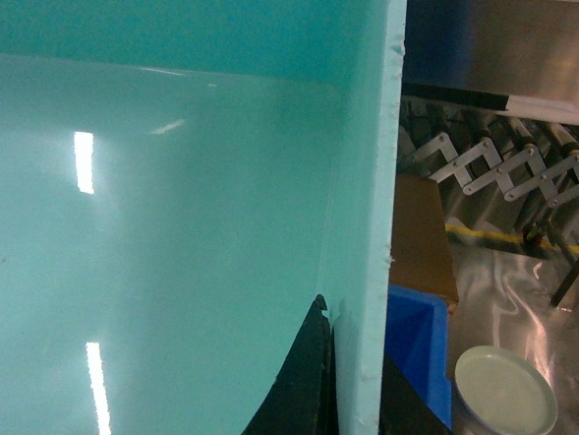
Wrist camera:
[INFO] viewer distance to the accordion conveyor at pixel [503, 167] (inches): 43.7
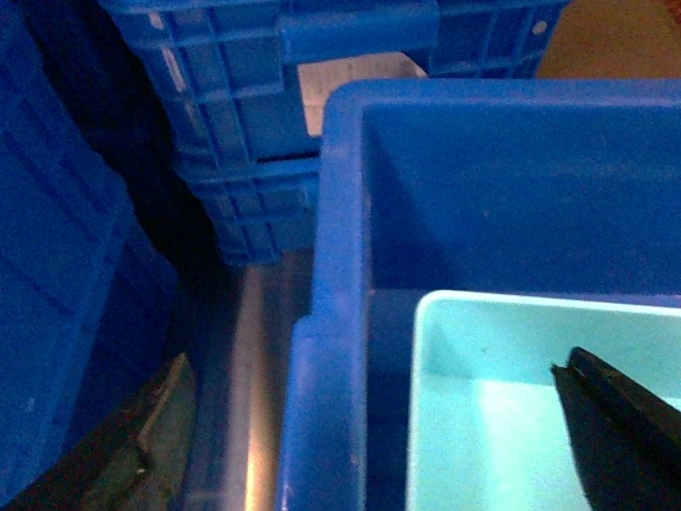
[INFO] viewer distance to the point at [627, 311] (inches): 8.8
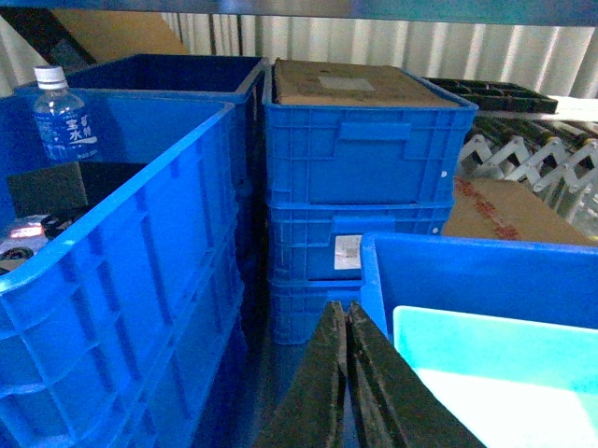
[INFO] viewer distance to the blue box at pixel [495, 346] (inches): 18.6
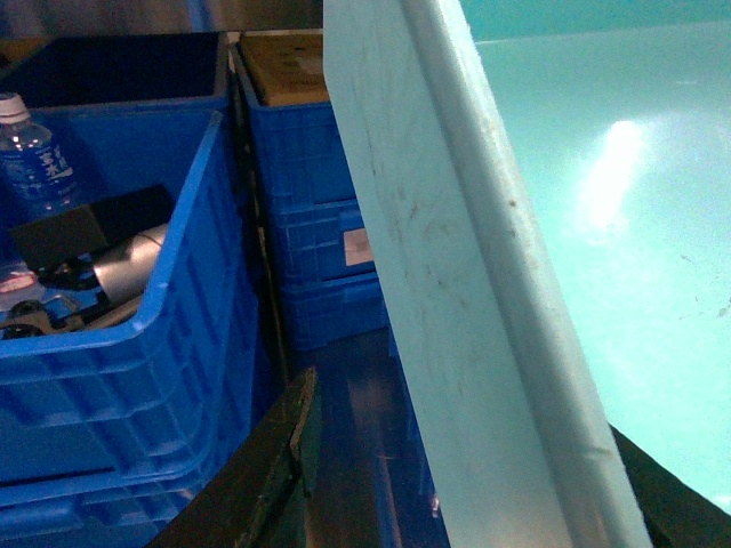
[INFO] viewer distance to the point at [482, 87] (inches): 2.4
